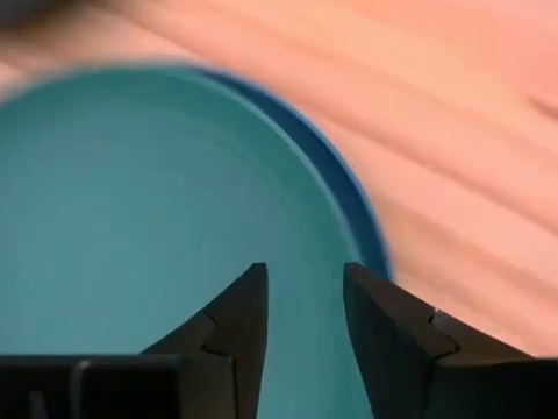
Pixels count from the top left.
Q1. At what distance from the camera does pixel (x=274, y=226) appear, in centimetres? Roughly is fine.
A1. 19 centimetres.

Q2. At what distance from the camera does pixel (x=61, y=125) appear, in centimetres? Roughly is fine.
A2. 22 centimetres.

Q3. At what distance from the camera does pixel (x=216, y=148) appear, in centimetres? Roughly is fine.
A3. 21 centimetres.

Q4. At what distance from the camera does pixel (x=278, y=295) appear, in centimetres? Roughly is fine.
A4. 19 centimetres.

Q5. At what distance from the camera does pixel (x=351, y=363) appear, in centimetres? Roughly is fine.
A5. 17 centimetres.

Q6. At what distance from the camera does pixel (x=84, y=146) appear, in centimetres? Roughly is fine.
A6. 22 centimetres.

